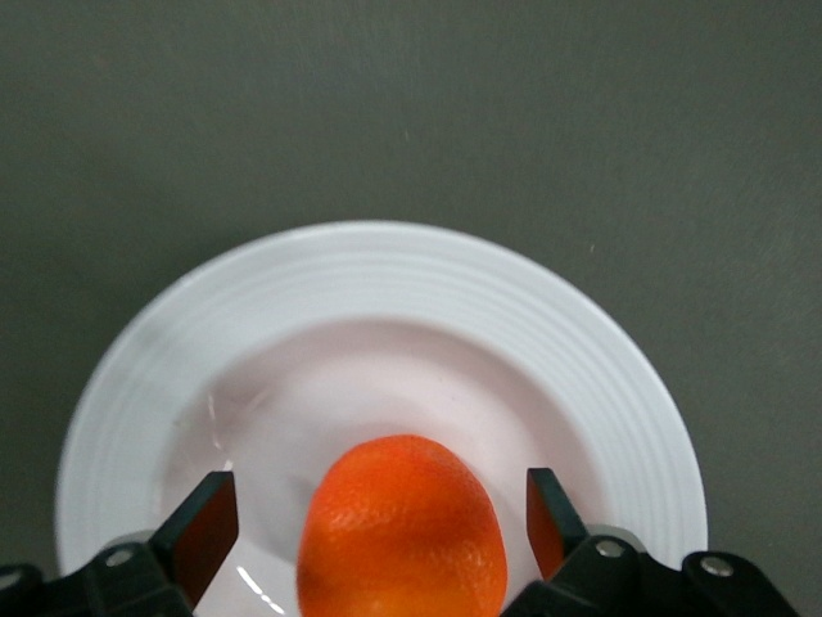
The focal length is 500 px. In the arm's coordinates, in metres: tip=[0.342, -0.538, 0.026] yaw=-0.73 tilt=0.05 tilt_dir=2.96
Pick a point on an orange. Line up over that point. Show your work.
Orange: at (401, 527)
Where the gripper would land: (383, 502)
Error right in the image ≈ 0.008 m
Error up in the image ≈ 0.009 m (as if seen from straight overhead; perspective puts the point's pixel below the landing spot)
Image right, in the arm's axes = (cos(yaw), sin(yaw)) = (cos(-0.73), sin(-0.73)) = (0.745, -0.667)
Image up, in the arm's axes = (-sin(yaw), cos(yaw)) = (0.667, 0.745)
Move = error right × image right + error up × image up = 0.008 × (0.745, -0.667) + 0.009 × (0.667, 0.745) = (0.012, 0.001) m
Target = tip + move = (0.342, -0.538) + (0.012, 0.001) = (0.354, -0.537) m
Distance to move = √(0.012² + 0.001²) = 0.012 m
Already lined up (within 0.02 m)? 0.012 < 0.02, so yes
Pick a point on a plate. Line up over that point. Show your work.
Plate: at (385, 277)
Where the gripper would land: (383, 502)
Error right in the image ≈ 0.003 m
Error up in the image ≈ 0.074 m
Image right, in the arm's axes = (cos(yaw), sin(yaw)) = (cos(-0.73), sin(-0.73)) = (0.745, -0.667)
Image up, in the arm's axes = (-sin(yaw), cos(yaw)) = (0.667, 0.745)
Move = error right × image right + error up × image up = 0.003 × (0.745, -0.667) + 0.074 × (0.667, 0.745) = (0.052, 0.053) m
Target = tip + move = (0.342, -0.538) + (0.052, 0.053) = (0.394, -0.485) m
Distance to move = √(0.052² + 0.053²) = 0.074 m
Already lined up (within 0.02 m)? 0.074 ≥ 0.02, so no
